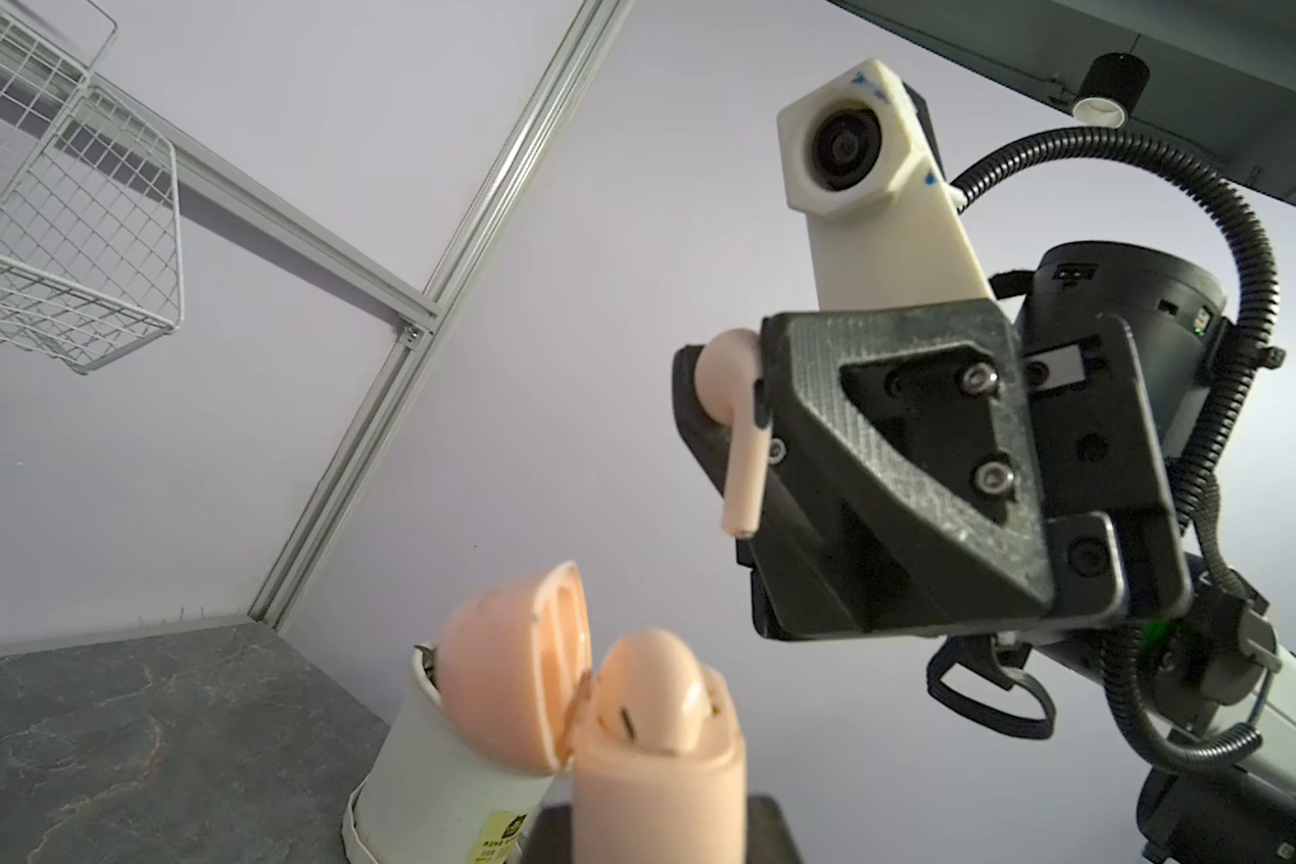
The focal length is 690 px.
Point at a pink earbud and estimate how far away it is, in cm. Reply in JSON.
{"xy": [737, 422], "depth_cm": 11.4}
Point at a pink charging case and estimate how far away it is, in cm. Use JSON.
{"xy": [656, 805], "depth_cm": 7.1}
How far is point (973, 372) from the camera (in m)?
0.15
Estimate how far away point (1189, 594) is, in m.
0.14
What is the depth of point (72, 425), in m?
0.53
